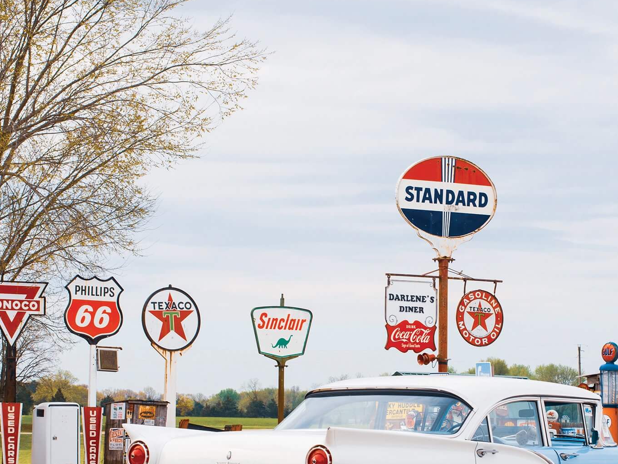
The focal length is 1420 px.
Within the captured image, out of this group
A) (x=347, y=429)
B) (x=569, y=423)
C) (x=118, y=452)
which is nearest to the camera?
(x=347, y=429)

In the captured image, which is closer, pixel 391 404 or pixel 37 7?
pixel 391 404

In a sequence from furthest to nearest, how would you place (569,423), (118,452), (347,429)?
(118,452)
(569,423)
(347,429)

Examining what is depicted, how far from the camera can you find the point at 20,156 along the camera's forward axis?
3804cm

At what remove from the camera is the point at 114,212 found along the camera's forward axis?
38151mm

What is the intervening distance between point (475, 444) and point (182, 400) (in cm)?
3894

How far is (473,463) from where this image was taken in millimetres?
10632

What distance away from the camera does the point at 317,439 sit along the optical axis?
9940 millimetres

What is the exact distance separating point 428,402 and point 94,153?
90.7 ft

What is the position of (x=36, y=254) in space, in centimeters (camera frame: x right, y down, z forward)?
(-736, 61, 3893)

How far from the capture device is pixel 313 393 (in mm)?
11490

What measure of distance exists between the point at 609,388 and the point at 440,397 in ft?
90.3

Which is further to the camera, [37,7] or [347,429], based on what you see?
[37,7]

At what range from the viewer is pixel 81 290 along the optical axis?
113ft

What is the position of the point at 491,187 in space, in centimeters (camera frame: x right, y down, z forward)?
(305, -74, 2366)

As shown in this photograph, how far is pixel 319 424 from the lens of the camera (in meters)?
11.0

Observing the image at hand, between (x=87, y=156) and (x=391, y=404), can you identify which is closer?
(x=391, y=404)

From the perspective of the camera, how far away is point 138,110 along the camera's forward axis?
124 ft

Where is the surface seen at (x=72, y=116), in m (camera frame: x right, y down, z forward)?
(-6.13, -3.00, 37.50)

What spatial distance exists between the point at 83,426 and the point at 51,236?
21.2ft

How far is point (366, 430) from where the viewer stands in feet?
32.9

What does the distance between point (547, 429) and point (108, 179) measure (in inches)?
1090

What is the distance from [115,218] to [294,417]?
2751cm
